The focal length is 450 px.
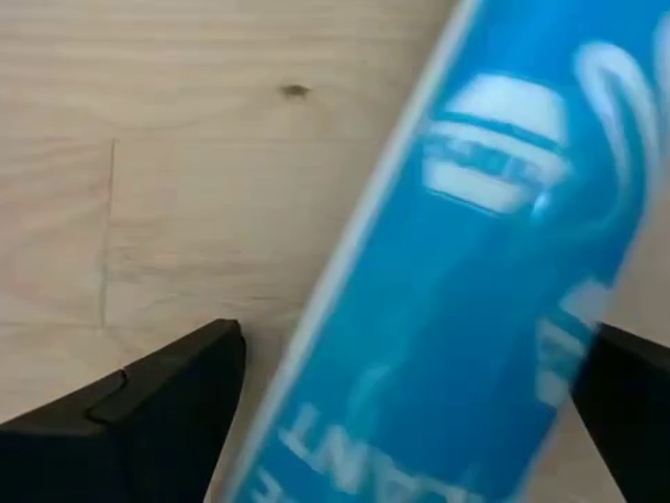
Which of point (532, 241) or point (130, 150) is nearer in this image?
point (532, 241)

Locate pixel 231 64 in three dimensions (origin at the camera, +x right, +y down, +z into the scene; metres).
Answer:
(-0.024, -0.044, 0.108)

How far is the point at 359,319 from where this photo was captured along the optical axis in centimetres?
6.8

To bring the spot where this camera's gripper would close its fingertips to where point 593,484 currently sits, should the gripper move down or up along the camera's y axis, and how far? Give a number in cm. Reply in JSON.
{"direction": "down", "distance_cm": 3.4}

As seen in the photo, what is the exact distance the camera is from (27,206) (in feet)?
0.354

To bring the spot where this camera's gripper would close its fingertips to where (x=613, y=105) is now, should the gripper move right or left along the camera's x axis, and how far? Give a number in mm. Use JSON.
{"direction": "right", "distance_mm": 24}

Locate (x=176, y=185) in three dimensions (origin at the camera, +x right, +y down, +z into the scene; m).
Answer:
(-0.037, -0.016, 0.108)

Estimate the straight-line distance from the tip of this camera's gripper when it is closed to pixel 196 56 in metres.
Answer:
0.082

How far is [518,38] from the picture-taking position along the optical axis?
6.5cm

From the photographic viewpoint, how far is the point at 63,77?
0.359 ft

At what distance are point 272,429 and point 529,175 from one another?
0.055 meters

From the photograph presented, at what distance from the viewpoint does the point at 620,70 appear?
2.47 inches

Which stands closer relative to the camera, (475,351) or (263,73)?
(475,351)

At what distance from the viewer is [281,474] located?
70mm

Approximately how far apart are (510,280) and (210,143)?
0.250 feet

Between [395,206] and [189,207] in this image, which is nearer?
[395,206]

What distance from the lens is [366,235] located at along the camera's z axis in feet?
0.239

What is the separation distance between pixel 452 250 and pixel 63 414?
0.057m

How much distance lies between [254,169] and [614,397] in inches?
3.51

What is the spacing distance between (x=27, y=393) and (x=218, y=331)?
0.168 feet

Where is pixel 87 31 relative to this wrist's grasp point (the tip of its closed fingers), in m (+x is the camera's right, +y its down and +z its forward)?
(-0.075, -0.071, 0.002)

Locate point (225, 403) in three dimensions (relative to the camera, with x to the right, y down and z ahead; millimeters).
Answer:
(-22, 31, 92)

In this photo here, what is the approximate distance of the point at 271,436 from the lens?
0.072 meters

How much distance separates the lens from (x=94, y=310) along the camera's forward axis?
107 mm
